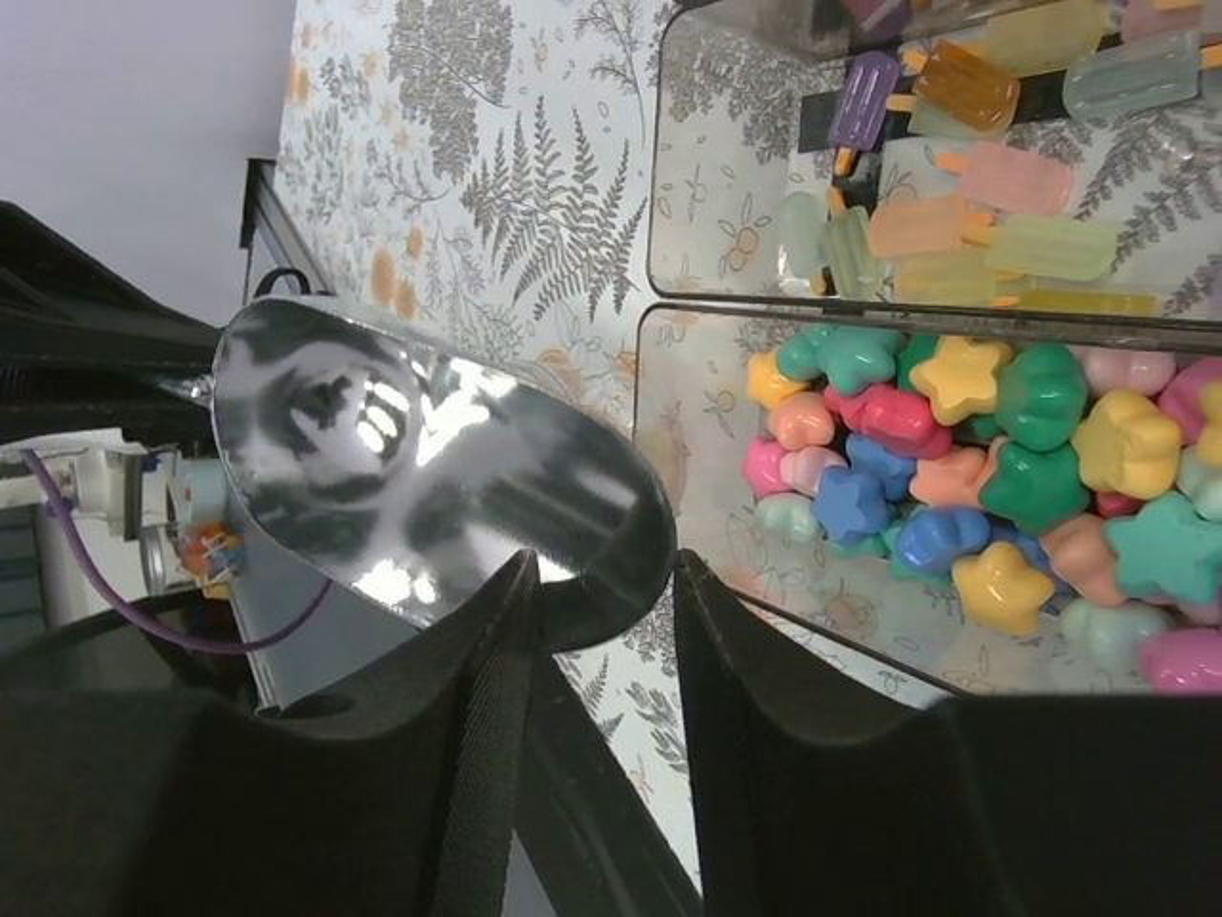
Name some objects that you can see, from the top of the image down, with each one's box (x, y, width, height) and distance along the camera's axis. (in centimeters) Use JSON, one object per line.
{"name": "clear plastic box", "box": [647, 0, 575, 327], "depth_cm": 26.5}
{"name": "popsicle charm", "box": [1062, 29, 160, 91], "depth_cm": 16.5}
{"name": "popsicle charm", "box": [913, 40, 107, 90], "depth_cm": 19.6}
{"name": "popsicle charm", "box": [827, 52, 72, 124], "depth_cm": 22.0}
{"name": "popsicle charm", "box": [934, 141, 139, 75], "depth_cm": 19.8}
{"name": "popsicle charm", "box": [867, 195, 126, 63], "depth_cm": 21.7}
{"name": "popsicle charm", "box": [964, 214, 157, 67], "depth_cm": 18.3}
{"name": "clear plastic box", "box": [634, 304, 512, 389], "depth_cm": 29.8}
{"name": "colorful star bead", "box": [777, 325, 57, 57], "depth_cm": 23.1}
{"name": "colorful star bead", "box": [821, 327, 82, 68], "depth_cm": 21.1}
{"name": "colorful star bead", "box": [909, 336, 103, 90], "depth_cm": 18.3}
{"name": "colorful star bead", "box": [993, 344, 93, 109], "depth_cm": 16.4}
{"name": "colorful star bead", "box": [747, 352, 59, 59], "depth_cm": 24.8}
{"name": "colorful star bead", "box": [1071, 390, 111, 111], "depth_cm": 15.5}
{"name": "colorful star bead", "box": [980, 441, 110, 94], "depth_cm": 17.3}
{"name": "colorful star bead", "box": [811, 468, 81, 76], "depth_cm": 21.2}
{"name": "colorful star bead", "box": [1104, 493, 118, 111], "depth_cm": 15.3}
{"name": "colorful star bead", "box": [754, 493, 67, 51], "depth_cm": 24.1}
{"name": "colorful star bead", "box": [953, 541, 101, 95], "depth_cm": 18.4}

